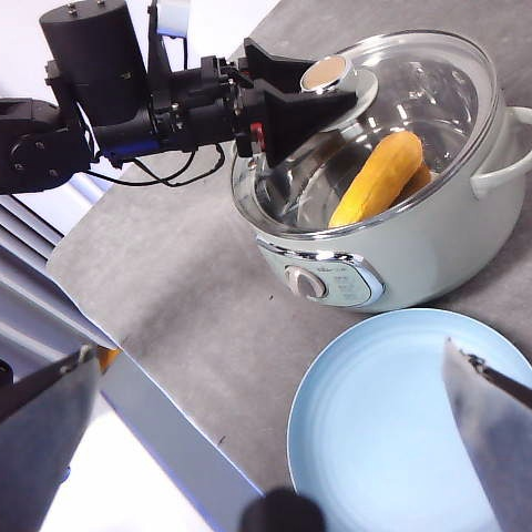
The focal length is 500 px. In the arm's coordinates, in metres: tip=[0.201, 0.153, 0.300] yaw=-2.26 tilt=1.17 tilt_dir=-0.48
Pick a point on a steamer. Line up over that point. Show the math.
Steamer: pixel (432, 238)
Going straight down, the gripper lands: below the image
Error right in the image ≈ 0.046 m
Error up in the image ≈ 0.201 m
Image right, in the arm's axes = (cos(yaw), sin(yaw)) = (cos(-2.26), sin(-2.26)) = (-0.636, -0.772)
Image up, in the arm's axes = (-sin(yaw), cos(yaw)) = (0.772, -0.636)
Move = error right × image right + error up × image up = 0.046 × (-0.636, -0.772) + 0.201 × (0.772, -0.636) = (0.126, -0.163) m
Target = tip + move = (0.201, 0.153) + (0.126, -0.163) = (0.327, -0.010) m
Distance to move = √(0.126² + (-0.163)²) = 0.206 m
Lined up before moving (within 0.02 m)? 0.206 ≥ 0.02, so no
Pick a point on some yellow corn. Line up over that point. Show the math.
Yellow corn: pixel (377, 177)
Going straight down, the gripper lands: below the image
Error right in the image ≈ 0.015 m
Error up in the image ≈ 0.300 m
Image right, in the arm's axes = (cos(yaw), sin(yaw)) = (cos(-2.26), sin(-2.26)) = (-0.636, -0.772)
Image up, in the arm's axes = (-sin(yaw), cos(yaw)) = (0.772, -0.636)
Move = error right × image right + error up × image up = 0.015 × (-0.636, -0.772) + 0.300 × (0.772, -0.636) = (0.222, -0.202) m
Target = tip + move = (0.201, 0.153) + (0.222, -0.202) = (0.423, -0.049) m
Distance to move = √(0.222² + (-0.202)²) = 0.300 m
Lined up before moving (within 0.02 m)? 0.300 ≥ 0.02, so no
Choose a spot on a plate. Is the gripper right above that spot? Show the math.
Plate: pixel (410, 410)
Going straight down, the gripper lands: below the image
Error right in the image ≈ -0.011 m
Error up in the image ≈ 0.118 m
Image right, in the arm's axes = (cos(yaw), sin(yaw)) = (cos(-2.26), sin(-2.26)) = (-0.636, -0.772)
Image up, in the arm's axes = (-sin(yaw), cos(yaw)) = (0.772, -0.636)
Move = error right × image right + error up × image up = -0.011 × (-0.636, -0.772) + 0.118 × (0.772, -0.636) = (0.098, -0.067) m
Target = tip + move = (0.201, 0.153) + (0.098, -0.067) = (0.299, 0.086) m
Distance to move = √(0.098² + (-0.067)²) = 0.119 m
Lined up (within 0.02 m)? 0.119 ≥ 0.02, so no
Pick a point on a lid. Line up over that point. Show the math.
Lid: pixel (432, 83)
Going straight down, the gripper lands: below the image
Error right in the image ≈ 0.085 m
Error up in the image ≈ 0.363 m
Image right, in the arm's axes = (cos(yaw), sin(yaw)) = (cos(-2.26), sin(-2.26)) = (-0.636, -0.772)
Image up, in the arm's axes = (-sin(yaw), cos(yaw)) = (0.772, -0.636)
Move = error right × image right + error up × image up = 0.085 × (-0.636, -0.772) + 0.363 × (0.772, -0.636) = (0.226, -0.296) m
Target = tip + move = (0.201, 0.153) + (0.226, -0.296) = (0.427, -0.143) m
Distance to move = √(0.226² + (-0.296)²) = 0.372 m
Lined up before moving (within 0.02 m)? 0.372 ≥ 0.02, so no
